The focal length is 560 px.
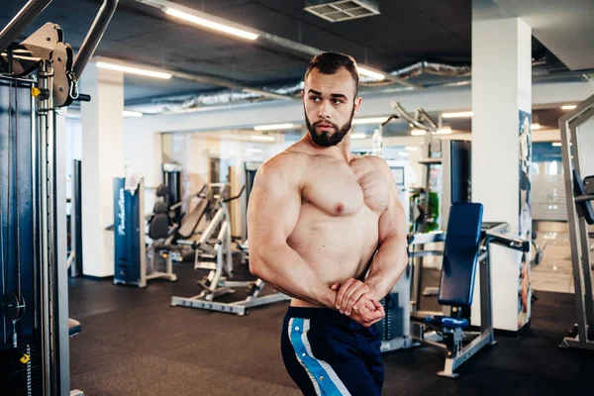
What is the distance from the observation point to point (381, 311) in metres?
1.38

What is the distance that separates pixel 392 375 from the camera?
11.5 ft

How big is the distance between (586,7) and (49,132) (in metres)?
3.93

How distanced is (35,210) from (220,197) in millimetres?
3967

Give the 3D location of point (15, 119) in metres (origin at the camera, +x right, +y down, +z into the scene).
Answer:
(-1.12, -0.31, 2.21)

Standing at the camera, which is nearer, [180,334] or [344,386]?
[344,386]

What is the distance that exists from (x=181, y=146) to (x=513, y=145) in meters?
7.37

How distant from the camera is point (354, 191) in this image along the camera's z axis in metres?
1.57

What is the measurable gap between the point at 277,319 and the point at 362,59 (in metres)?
3.83

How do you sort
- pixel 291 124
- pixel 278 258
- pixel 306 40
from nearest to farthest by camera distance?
pixel 278 258
pixel 306 40
pixel 291 124

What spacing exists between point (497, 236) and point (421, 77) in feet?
16.6

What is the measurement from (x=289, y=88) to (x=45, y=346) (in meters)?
6.28

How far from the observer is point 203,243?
5902 millimetres

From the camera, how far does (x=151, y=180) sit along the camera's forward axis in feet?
34.2

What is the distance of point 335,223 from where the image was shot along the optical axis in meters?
1.53

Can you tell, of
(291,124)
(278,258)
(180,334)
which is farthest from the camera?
(291,124)

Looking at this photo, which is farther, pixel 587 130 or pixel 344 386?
pixel 587 130

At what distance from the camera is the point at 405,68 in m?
6.84

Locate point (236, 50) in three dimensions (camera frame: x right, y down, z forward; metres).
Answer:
(-0.75, -1.81, 6.82)

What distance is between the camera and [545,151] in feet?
32.3

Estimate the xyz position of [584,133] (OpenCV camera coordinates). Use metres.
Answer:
(4.01, -0.90, 7.75)

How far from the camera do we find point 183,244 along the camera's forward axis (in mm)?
6238

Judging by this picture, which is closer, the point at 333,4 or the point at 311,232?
the point at 311,232
